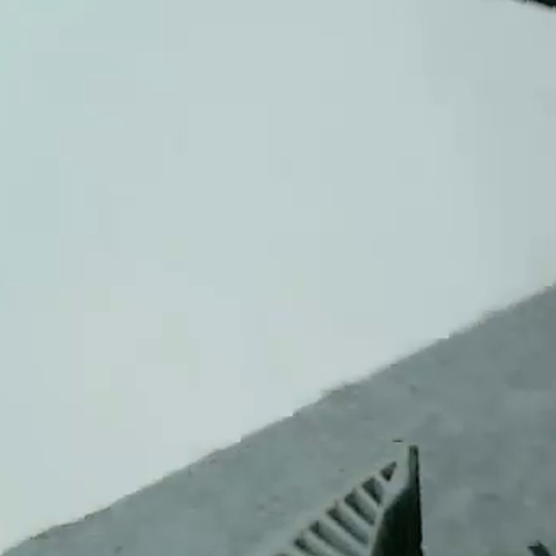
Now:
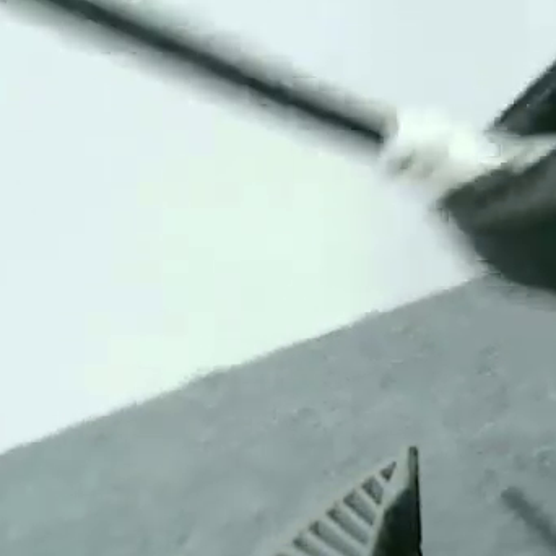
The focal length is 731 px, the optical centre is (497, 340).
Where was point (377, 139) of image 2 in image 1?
moved
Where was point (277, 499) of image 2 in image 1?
hidden
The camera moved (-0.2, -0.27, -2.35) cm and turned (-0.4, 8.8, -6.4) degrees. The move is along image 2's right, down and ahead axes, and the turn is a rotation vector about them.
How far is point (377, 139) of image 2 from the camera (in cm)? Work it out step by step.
Match in image 1: it moved, so can't triangulate
Depth by eye ~ 10.2 cm
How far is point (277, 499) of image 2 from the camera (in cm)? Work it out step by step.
Match in image 1: hidden, so can't triangulate
Depth by eye ~ 37.1 cm
